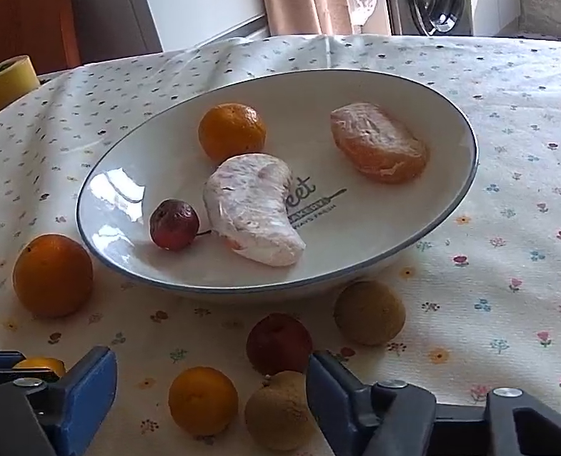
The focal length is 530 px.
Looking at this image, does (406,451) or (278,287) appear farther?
(278,287)

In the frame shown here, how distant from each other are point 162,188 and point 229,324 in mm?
117

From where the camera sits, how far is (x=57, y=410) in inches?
3.51

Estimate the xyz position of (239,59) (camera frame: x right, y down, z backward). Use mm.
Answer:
(-36, -158, -483)

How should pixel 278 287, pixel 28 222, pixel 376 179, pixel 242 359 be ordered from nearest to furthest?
pixel 278 287 → pixel 242 359 → pixel 376 179 → pixel 28 222

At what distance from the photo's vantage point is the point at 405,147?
0.925 feet

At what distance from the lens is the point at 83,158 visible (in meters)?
0.394

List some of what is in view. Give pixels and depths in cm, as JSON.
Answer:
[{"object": "plate", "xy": [385, 217], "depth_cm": 26.6}]

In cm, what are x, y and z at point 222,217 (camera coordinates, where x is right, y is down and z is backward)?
(-2.8, -0.5, -25.6)

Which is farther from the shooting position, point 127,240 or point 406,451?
point 127,240

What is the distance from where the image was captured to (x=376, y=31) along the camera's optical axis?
5.092ft

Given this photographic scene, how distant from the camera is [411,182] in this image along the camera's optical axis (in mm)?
280

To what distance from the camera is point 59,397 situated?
92 millimetres

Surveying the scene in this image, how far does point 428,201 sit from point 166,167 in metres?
0.163

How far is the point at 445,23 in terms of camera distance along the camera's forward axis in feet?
6.146

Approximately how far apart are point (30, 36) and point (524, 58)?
1.072 metres

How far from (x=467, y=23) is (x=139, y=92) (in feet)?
6.144

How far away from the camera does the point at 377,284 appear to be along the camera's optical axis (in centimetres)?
20.8
